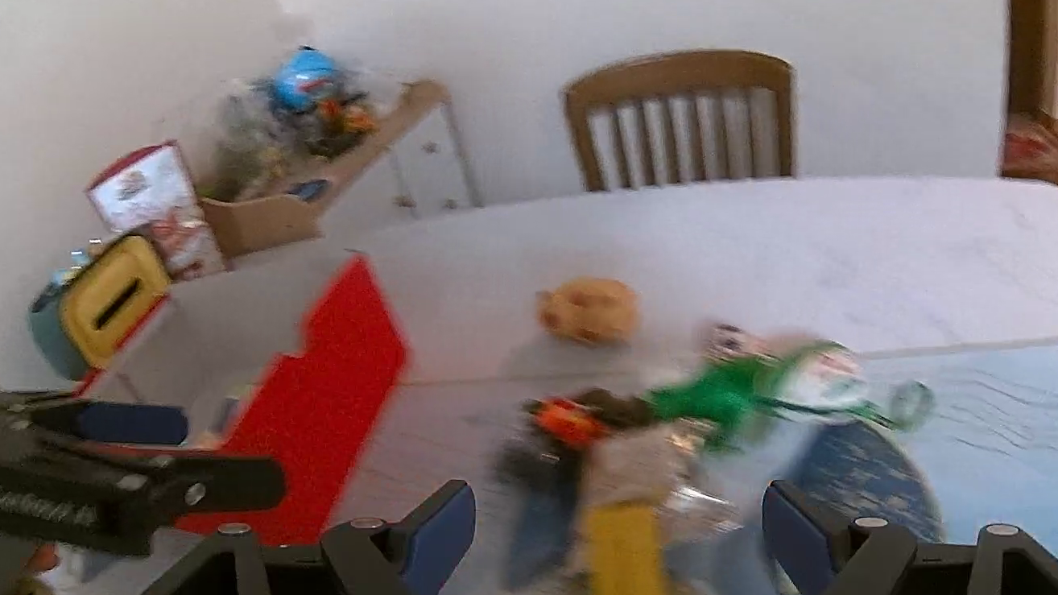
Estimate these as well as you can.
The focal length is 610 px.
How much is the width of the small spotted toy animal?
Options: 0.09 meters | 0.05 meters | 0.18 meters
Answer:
0.05 meters
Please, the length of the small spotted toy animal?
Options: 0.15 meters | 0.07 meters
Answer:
0.07 meters
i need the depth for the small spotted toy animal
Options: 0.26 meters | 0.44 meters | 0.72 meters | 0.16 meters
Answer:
0.44 meters
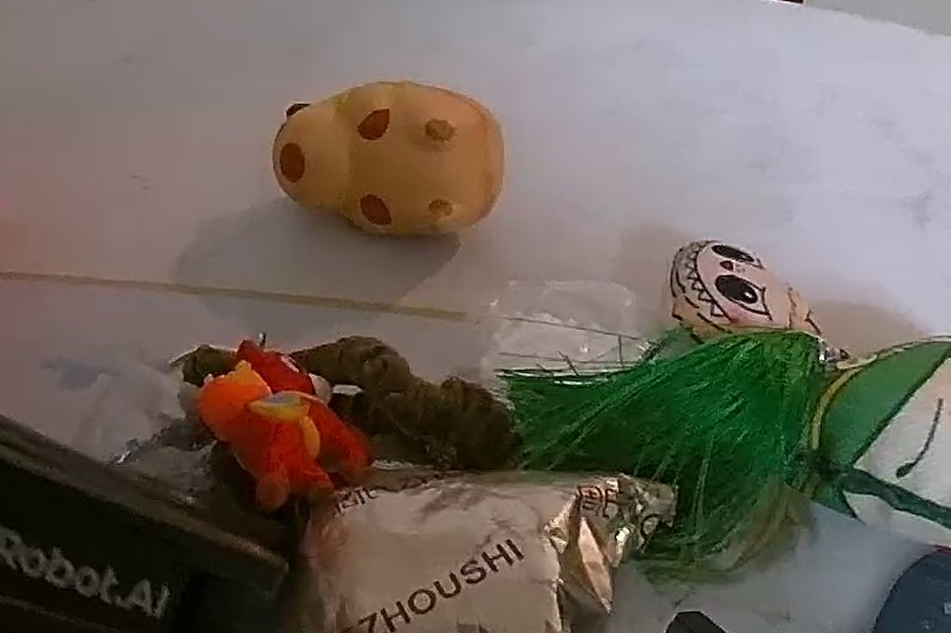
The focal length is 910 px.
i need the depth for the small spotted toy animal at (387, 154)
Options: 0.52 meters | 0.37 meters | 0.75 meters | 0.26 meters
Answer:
0.26 meters
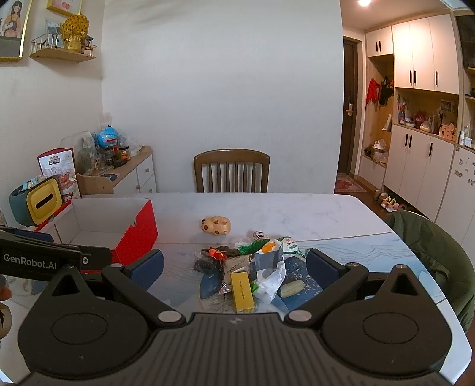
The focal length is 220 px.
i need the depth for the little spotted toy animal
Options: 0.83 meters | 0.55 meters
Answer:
0.55 meters
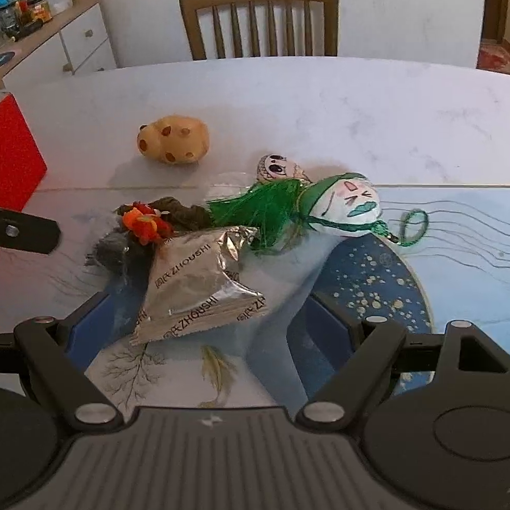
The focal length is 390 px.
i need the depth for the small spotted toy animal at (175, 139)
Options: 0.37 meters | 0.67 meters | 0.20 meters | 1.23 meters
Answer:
0.37 meters
